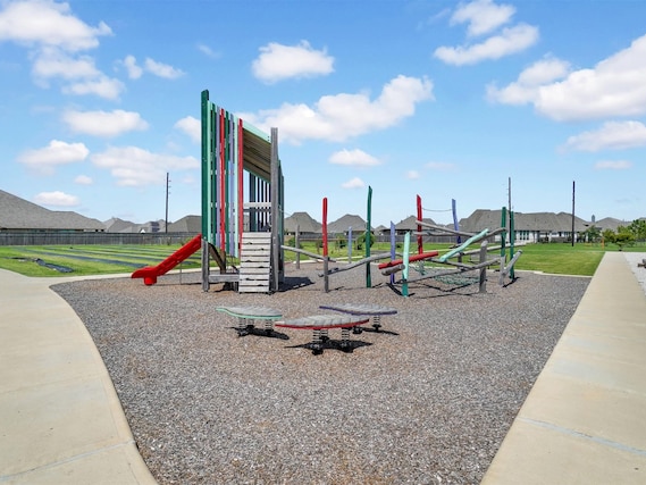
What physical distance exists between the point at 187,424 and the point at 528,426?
3.27 meters

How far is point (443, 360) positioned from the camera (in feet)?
20.6

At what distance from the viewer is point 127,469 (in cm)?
323

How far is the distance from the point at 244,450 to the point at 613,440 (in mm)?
3238

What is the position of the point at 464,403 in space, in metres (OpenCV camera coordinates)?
(1.56, 1.78, 4.69)

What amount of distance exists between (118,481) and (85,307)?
337 inches

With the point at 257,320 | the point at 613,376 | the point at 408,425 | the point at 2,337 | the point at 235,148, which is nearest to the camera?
the point at 408,425

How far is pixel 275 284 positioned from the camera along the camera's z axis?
540 inches

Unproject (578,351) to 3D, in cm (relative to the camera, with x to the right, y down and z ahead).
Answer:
(401, 171, 671)

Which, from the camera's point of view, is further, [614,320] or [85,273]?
[85,273]

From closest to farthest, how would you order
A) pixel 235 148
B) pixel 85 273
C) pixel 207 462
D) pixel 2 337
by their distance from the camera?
pixel 207 462 → pixel 2 337 → pixel 235 148 → pixel 85 273

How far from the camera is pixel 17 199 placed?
68.3 metres

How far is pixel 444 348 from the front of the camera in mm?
6982

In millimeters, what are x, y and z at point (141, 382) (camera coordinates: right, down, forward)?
(-2283, 1754, 5296)

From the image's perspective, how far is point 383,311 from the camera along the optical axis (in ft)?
25.6

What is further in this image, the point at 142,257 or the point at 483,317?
the point at 142,257

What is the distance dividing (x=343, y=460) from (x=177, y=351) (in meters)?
4.05

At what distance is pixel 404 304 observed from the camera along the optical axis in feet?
37.5

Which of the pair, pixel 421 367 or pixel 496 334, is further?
pixel 496 334

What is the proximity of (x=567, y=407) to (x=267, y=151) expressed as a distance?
1237 centimetres

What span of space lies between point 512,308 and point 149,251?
115ft

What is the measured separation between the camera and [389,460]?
3.47 m

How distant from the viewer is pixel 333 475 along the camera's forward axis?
3232 mm
